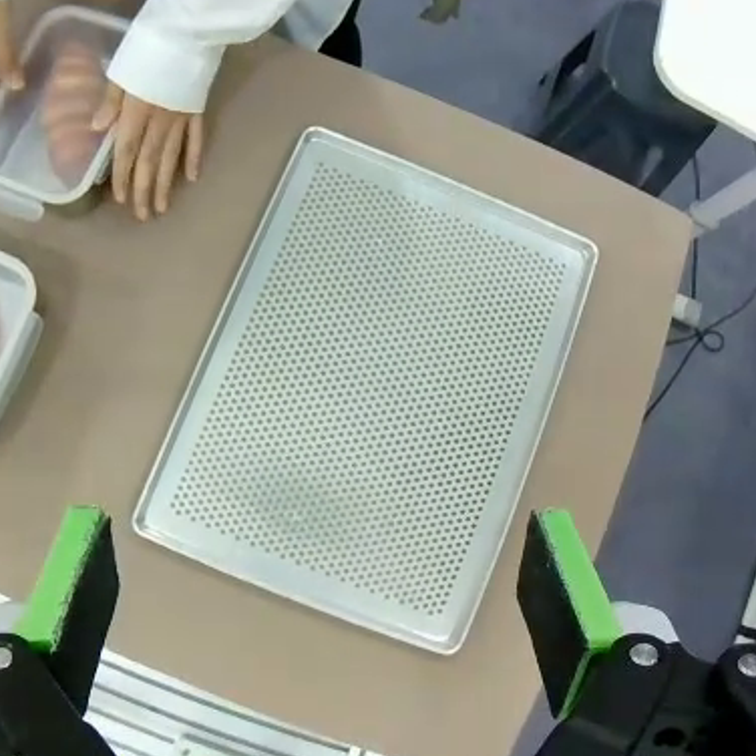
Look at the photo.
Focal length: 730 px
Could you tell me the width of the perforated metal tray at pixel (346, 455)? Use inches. 12.1 in.
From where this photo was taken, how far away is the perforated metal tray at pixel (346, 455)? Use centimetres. 62.9 cm.
